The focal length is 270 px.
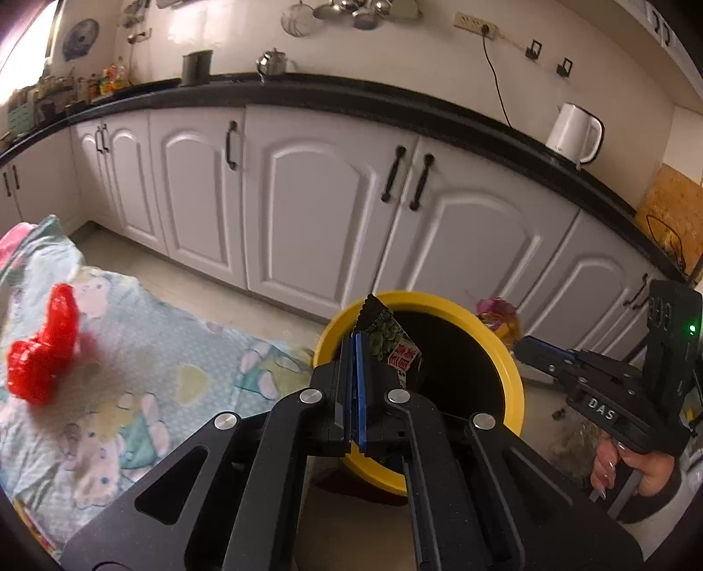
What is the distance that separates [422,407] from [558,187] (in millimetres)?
565

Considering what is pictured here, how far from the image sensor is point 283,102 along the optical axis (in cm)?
46.6

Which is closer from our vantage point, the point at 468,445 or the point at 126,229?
the point at 468,445

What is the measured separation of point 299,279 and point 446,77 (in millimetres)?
901

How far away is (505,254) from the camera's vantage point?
0.549m

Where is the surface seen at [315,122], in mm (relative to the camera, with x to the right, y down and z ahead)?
(-74, -325, 489)

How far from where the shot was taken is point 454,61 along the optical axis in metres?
0.696

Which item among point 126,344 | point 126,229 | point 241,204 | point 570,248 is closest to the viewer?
point 126,344

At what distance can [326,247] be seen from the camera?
26.74 inches

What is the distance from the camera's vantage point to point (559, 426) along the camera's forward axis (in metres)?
0.707

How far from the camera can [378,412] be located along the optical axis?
0.076m

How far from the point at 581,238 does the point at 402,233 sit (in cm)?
44.3

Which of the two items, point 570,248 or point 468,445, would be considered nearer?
point 468,445

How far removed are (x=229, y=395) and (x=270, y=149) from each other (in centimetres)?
54.1

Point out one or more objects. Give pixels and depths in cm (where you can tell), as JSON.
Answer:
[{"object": "pastel cartoon cloth", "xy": [145, 395], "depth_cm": 15.8}, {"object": "dark green snack wrapper", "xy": [389, 341], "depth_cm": 13.9}, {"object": "pink wrapper", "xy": [497, 310], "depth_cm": 17.6}, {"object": "red crumpled bag", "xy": [42, 356]}, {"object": "yellow-rimmed bin", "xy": [514, 378], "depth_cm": 29.6}, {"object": "white kettle", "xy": [574, 132]}]

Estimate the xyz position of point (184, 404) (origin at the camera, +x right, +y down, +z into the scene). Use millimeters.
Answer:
(-131, 98, 166)

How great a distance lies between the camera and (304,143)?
1.719 feet

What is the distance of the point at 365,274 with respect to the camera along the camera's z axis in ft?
2.295
